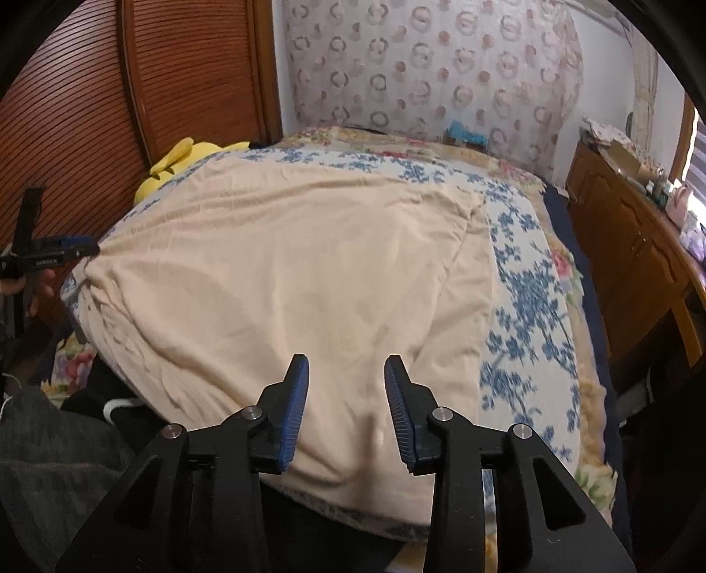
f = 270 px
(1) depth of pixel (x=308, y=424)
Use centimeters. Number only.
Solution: 15.0
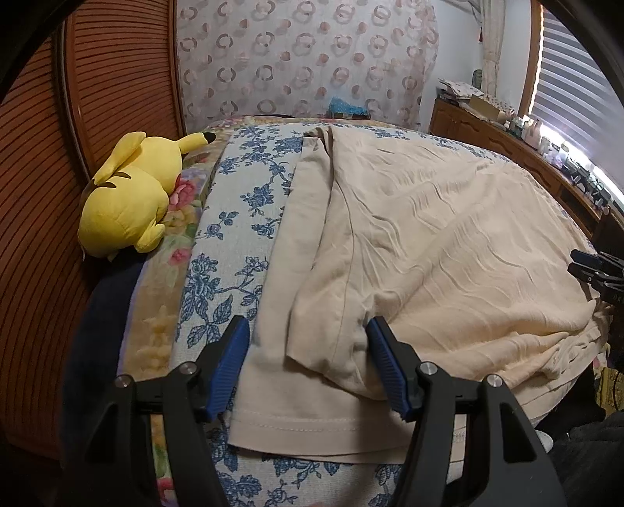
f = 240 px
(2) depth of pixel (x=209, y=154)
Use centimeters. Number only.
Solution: 73.5
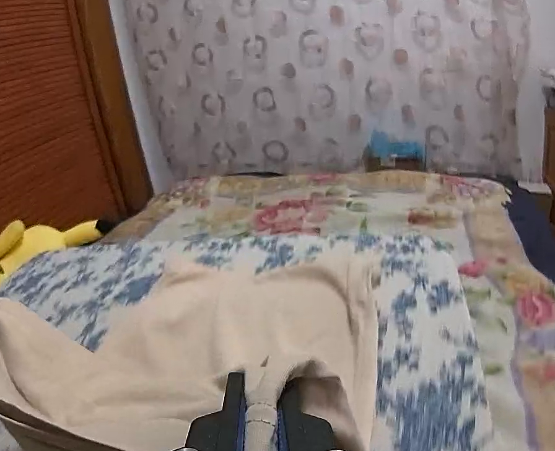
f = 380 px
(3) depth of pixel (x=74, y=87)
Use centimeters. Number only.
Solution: 123.8
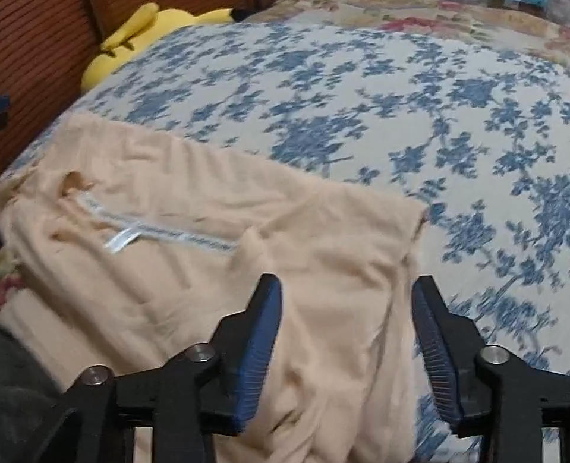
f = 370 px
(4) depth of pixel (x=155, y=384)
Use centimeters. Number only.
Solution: 7.7
